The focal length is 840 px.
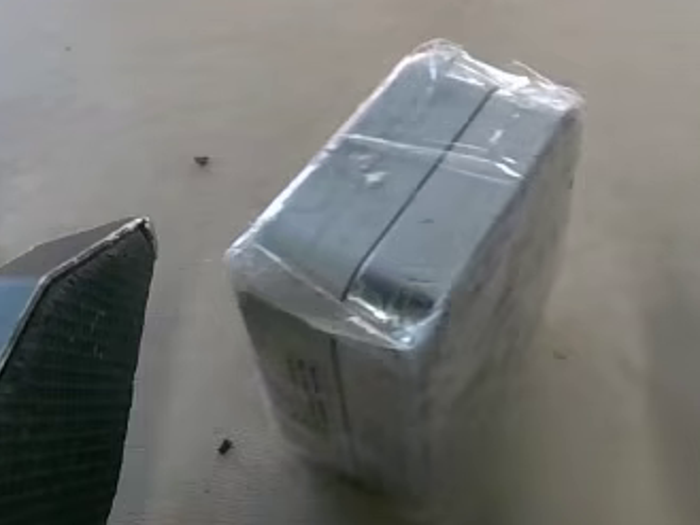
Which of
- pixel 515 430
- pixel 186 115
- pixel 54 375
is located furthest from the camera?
pixel 186 115

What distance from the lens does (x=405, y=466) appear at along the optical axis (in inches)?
3.76

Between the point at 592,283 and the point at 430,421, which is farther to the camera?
the point at 592,283

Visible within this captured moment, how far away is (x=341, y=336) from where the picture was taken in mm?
86

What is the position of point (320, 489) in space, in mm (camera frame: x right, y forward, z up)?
(-4, 106, -28)

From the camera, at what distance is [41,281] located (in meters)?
0.08

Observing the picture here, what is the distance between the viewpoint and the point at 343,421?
3.80 inches

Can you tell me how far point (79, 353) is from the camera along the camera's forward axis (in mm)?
81

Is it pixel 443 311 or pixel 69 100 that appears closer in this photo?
pixel 443 311

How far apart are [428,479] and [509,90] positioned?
4.7 cm

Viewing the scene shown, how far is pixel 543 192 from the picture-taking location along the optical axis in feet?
0.32

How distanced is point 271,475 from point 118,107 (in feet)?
0.26

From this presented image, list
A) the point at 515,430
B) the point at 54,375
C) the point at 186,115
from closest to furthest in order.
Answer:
the point at 54,375 → the point at 515,430 → the point at 186,115

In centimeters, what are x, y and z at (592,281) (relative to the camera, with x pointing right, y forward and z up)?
(3.5, 12.1, -0.3)

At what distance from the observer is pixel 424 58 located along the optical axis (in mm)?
105

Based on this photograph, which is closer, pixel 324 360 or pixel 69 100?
pixel 324 360

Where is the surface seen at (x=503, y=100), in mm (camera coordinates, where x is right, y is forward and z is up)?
(19, 100, 20)

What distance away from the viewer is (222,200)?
135 millimetres

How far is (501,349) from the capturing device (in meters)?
0.10

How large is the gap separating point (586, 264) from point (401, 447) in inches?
1.79

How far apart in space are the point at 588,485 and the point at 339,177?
0.05 metres

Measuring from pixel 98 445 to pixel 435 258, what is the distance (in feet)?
0.13

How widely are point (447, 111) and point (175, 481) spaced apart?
56 millimetres
